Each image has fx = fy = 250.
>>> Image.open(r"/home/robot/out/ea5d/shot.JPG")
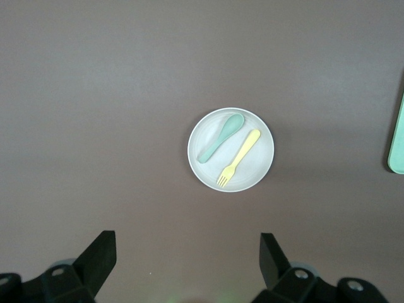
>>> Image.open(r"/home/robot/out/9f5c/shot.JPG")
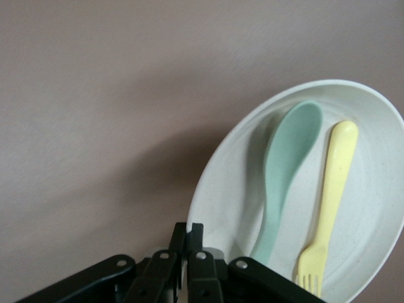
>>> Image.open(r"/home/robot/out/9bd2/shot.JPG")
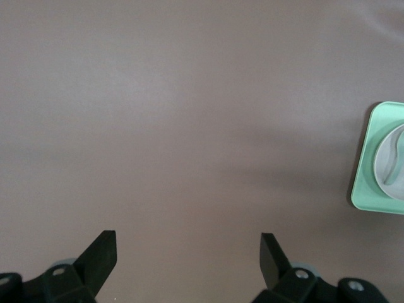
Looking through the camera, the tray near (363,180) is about 59.2 cm away.
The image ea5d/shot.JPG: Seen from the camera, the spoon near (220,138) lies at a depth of 56.9 cm.
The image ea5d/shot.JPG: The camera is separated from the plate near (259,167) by 58.7 cm.
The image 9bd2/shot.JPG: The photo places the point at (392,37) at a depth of 54.4 cm.
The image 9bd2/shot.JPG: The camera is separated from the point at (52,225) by 61.5 cm.
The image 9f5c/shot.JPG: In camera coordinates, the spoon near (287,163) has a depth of 16.0 cm.
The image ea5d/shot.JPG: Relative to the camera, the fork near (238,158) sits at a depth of 58.3 cm.
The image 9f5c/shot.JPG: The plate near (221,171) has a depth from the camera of 15.6 cm.
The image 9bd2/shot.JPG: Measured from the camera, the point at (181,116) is 57.0 cm away.
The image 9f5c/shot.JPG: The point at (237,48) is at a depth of 24.5 cm.
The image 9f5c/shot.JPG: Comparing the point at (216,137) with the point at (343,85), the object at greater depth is the point at (216,137).
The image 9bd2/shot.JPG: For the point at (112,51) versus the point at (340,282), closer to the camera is the point at (340,282).
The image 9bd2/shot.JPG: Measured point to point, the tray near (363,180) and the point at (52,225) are 78.1 cm apart.
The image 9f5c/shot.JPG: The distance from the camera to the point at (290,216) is 19.1 cm.
